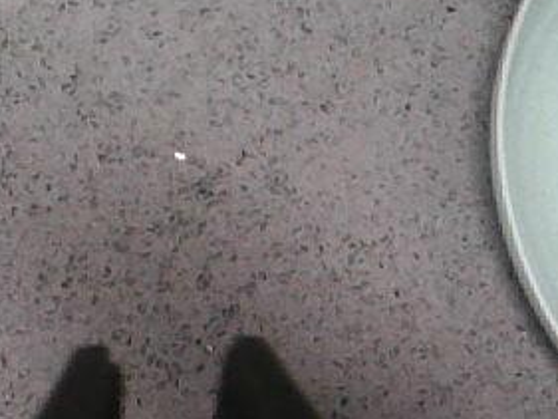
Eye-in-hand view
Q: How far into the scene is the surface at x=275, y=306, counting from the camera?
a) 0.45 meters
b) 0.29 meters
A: b
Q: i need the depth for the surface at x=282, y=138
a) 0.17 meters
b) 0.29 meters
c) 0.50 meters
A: b
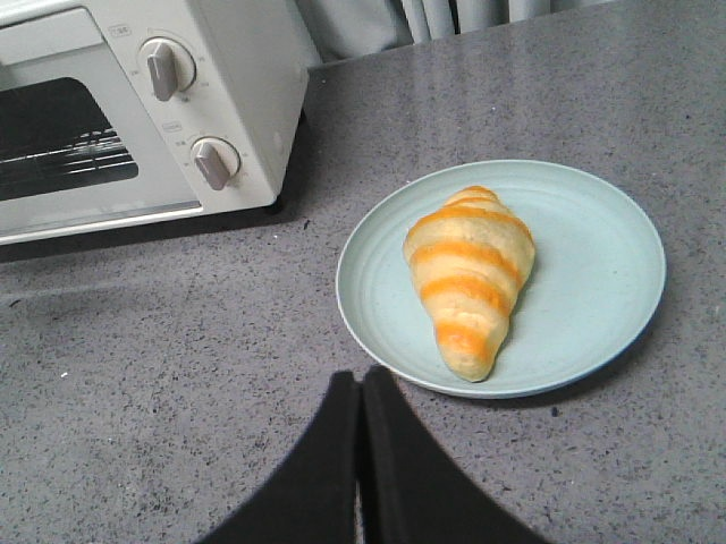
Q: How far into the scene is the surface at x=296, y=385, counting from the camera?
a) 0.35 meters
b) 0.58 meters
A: a
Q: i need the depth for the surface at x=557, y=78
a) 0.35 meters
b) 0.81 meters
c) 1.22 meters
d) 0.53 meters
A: d
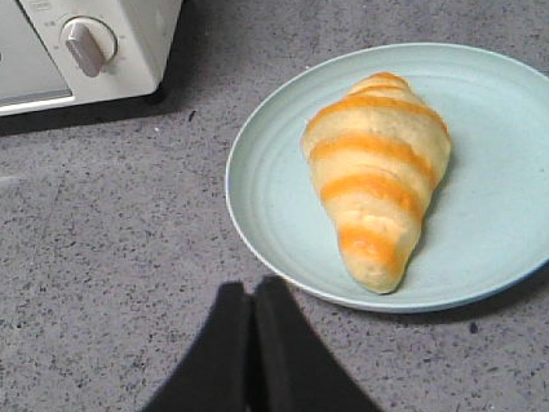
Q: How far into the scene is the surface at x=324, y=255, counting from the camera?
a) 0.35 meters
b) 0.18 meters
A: a
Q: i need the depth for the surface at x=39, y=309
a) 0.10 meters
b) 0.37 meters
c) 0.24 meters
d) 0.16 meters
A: b
